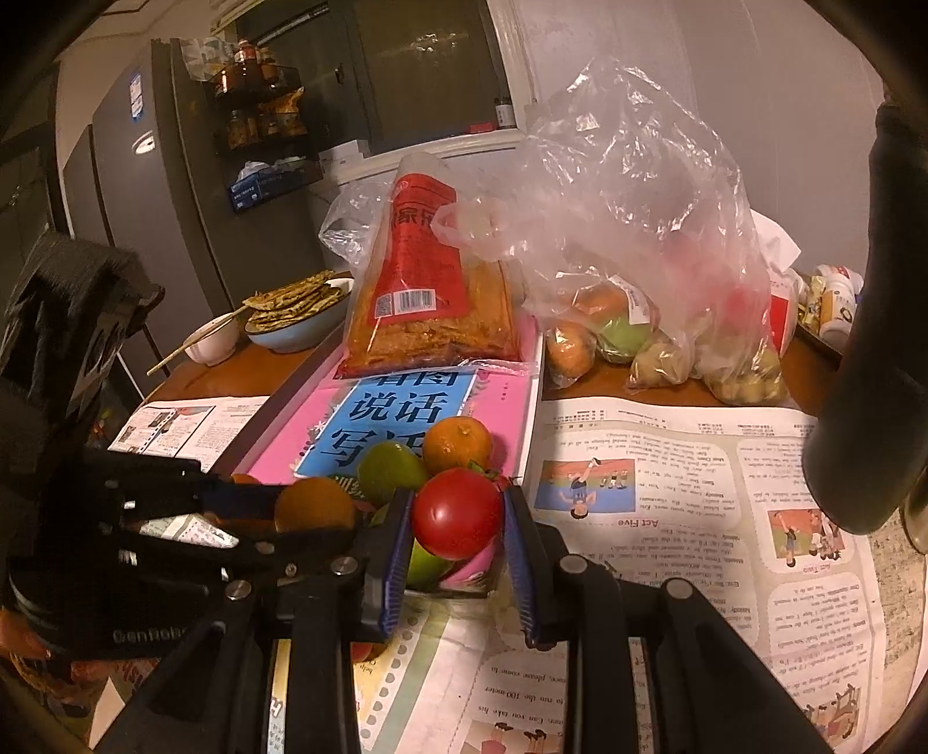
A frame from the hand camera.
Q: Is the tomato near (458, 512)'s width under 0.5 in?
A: no
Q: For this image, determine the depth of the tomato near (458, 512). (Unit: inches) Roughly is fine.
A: 4 in
